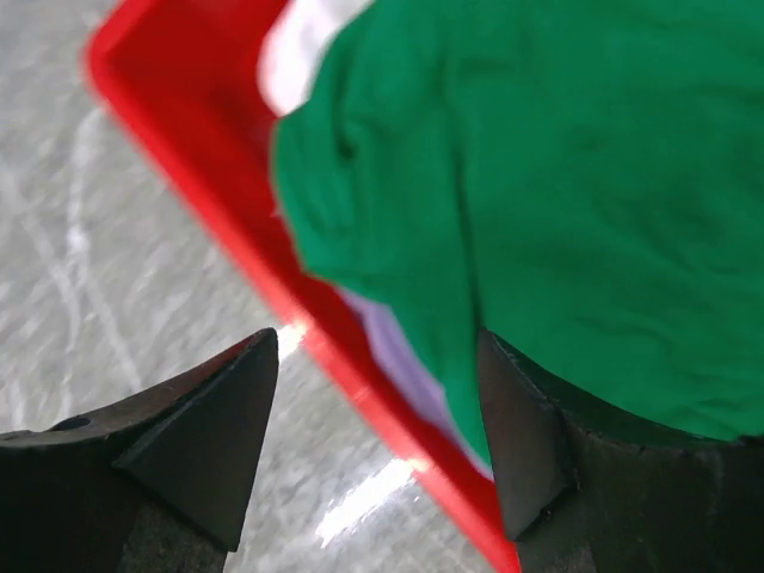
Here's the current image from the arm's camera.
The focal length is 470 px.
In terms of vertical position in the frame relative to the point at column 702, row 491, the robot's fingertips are further up.
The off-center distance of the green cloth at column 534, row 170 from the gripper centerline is 6 cm to the right.
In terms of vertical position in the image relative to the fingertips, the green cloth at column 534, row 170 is further up.
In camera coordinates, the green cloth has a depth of 19 cm.
